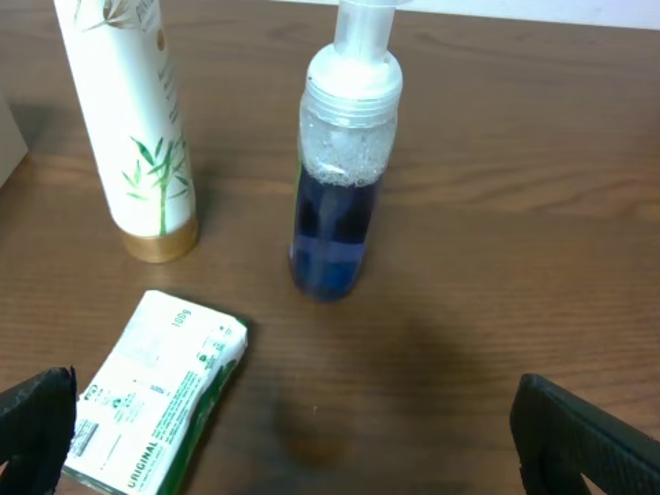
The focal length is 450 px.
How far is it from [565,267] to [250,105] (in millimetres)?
272

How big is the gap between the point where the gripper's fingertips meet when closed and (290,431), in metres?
0.13

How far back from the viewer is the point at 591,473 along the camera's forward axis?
75 mm

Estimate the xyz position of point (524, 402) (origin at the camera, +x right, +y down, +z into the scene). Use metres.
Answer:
(0.040, 0.032, 0.095)

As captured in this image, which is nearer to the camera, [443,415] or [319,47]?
[443,415]

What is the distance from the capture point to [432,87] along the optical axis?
17.27 inches

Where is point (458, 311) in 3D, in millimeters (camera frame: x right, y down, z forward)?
(75, 37, 269)

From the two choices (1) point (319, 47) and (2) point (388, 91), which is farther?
(1) point (319, 47)

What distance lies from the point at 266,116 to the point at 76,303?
0.22 m

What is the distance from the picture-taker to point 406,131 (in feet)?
1.26

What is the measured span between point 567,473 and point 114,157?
0.655 ft

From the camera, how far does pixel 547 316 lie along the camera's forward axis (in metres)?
0.27

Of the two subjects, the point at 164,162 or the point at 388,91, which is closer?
the point at 388,91

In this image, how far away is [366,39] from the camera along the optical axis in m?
0.17

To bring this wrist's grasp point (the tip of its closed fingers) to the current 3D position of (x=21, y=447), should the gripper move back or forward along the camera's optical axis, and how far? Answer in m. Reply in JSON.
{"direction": "back", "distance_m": 0.021}

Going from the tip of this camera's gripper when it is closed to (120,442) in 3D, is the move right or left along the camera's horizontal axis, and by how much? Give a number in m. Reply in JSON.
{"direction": "left", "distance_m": 0.074}

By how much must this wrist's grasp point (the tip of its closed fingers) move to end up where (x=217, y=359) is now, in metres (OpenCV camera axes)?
(-0.042, 0.016, 0.104)

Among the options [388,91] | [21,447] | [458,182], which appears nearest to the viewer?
[21,447]

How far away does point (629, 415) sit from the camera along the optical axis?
0.788 ft

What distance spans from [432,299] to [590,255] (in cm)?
12.3

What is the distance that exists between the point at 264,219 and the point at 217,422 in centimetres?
13.6

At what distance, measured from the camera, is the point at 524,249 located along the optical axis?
0.31 m

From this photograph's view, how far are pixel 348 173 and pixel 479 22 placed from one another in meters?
0.47

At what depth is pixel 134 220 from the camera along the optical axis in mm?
229

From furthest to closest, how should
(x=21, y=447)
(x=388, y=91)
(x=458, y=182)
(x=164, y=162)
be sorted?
(x=458, y=182), (x=164, y=162), (x=388, y=91), (x=21, y=447)

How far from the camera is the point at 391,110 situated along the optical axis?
0.625 feet

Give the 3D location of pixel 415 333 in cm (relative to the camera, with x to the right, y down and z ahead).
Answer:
(4.7, 4.8, 25.5)
